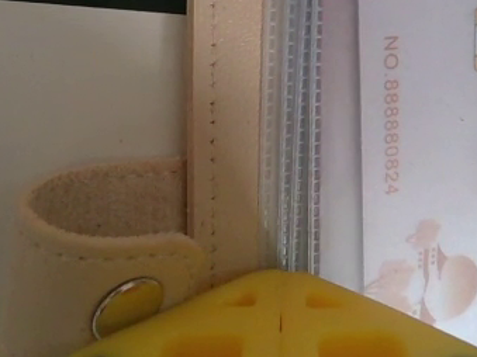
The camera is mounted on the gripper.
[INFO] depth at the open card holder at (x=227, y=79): 89 millimetres.
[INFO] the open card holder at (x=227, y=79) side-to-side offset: Left: 9 millimetres.
